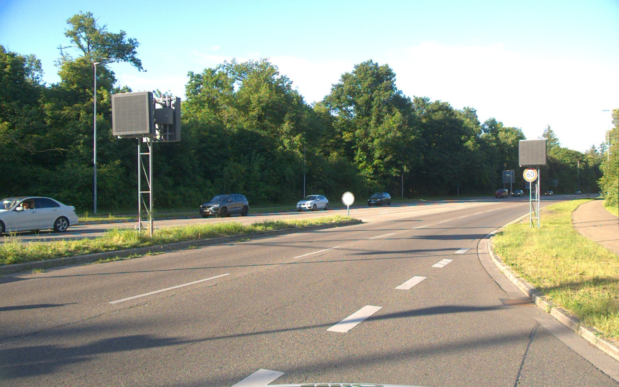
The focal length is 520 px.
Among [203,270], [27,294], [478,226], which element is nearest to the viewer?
[27,294]

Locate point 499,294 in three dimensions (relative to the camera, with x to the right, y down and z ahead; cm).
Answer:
(292, 156, 820)

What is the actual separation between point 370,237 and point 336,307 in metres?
10.4

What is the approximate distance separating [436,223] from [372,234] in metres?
7.55

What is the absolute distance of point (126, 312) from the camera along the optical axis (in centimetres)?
671

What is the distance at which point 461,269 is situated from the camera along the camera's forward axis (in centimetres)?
1084

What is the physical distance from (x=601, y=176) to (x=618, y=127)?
5159 millimetres

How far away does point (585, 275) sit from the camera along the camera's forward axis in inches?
369

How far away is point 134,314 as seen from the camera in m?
6.61

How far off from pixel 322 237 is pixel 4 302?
11.4m

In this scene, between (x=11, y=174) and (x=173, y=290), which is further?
(x=11, y=174)

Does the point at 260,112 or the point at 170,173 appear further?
the point at 260,112

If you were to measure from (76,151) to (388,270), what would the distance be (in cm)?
3581

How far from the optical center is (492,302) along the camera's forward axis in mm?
7645

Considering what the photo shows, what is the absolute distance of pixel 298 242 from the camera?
1592 cm

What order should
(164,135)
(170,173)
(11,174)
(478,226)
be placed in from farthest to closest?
(170,173)
(11,174)
(478,226)
(164,135)

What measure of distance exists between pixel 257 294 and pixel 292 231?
1216 cm

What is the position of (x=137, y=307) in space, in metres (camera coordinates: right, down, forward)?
(-2.35, 1.48, 6.91)

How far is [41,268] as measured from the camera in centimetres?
1014

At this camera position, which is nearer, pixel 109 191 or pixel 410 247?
pixel 410 247

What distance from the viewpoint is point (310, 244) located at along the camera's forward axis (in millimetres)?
15151

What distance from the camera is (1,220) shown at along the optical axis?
18.9m

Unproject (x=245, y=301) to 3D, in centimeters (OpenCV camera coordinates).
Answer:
(-98, 150, 741)
